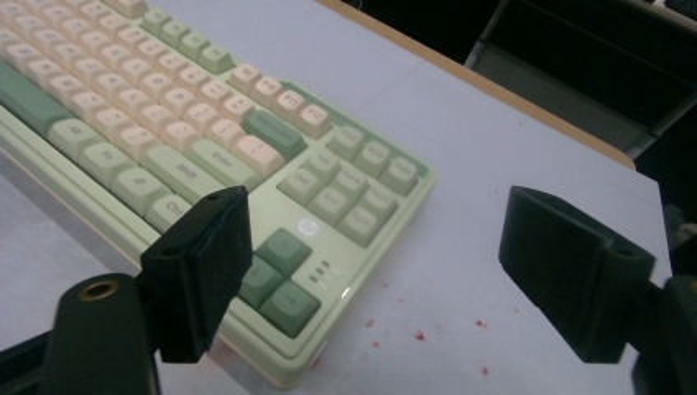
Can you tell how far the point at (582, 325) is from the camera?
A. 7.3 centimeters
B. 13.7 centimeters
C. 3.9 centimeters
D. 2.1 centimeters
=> A. 7.3 centimeters
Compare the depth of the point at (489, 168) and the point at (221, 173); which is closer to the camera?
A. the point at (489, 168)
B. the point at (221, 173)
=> B. the point at (221, 173)
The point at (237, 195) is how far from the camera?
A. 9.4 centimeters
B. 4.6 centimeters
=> A. 9.4 centimeters
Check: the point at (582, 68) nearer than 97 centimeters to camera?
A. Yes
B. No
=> B. No
